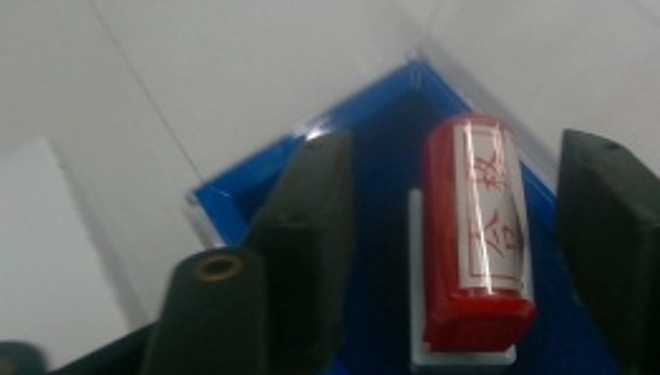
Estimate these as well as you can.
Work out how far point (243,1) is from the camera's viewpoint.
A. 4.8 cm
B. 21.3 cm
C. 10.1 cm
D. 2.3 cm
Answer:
B
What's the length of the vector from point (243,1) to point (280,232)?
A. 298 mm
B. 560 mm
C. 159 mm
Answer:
C
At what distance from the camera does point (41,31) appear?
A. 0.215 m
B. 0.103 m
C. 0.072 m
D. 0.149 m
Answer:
A
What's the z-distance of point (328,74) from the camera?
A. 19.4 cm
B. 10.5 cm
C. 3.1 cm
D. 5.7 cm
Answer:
A
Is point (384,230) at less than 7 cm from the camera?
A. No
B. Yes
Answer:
A
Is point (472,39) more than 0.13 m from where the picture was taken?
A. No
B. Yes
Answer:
B
